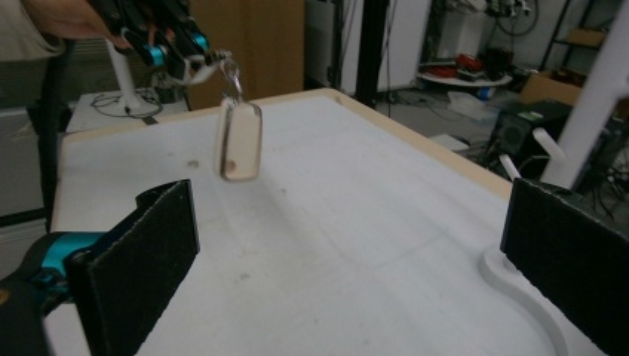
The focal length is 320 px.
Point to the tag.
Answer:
(239, 141)

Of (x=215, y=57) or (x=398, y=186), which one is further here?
(x=398, y=186)

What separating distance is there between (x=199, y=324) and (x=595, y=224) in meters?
0.280

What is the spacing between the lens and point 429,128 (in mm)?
2156

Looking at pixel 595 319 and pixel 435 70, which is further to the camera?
pixel 435 70

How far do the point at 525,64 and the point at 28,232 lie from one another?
141.37 inches

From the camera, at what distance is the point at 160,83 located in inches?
81.69

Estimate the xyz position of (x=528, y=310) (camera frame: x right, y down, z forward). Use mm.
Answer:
(190, 118, 283)

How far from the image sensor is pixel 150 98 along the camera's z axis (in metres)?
2.116

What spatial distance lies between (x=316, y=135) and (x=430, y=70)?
2.540 metres

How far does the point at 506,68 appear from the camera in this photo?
2.772m

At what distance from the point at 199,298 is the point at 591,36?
116.23 inches

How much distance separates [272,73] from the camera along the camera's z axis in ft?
6.642

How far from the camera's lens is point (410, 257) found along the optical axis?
33.7 centimetres

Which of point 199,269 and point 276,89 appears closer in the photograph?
point 199,269

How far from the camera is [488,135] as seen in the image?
6.850 feet

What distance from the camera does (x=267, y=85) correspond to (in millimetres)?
2048

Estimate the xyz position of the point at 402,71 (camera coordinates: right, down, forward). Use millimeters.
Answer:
(719, -856, 2609)
